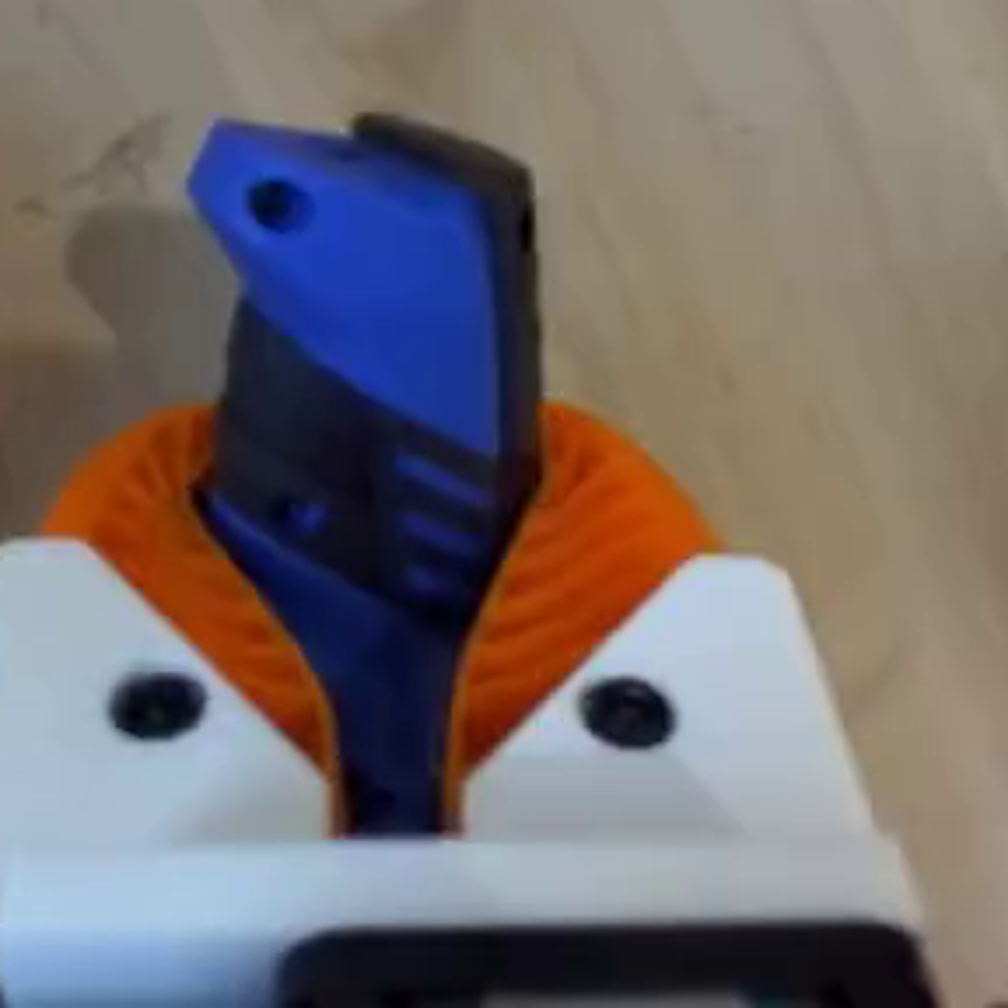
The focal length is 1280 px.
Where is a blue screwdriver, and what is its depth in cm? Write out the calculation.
Location: (376, 432)
Edges: (208, 476), (537, 472)
Apparent size = √((537 − 208)² + (476 − 472)²) = 329 px
Real size ≈ 4.5 cm
Distance = focal length × real size ÷ apparent size = 1280 × 4.5 ÷ 329 = 17.5 cm
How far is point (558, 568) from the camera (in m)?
0.166
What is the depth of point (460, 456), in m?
0.172
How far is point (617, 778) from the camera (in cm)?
13.3
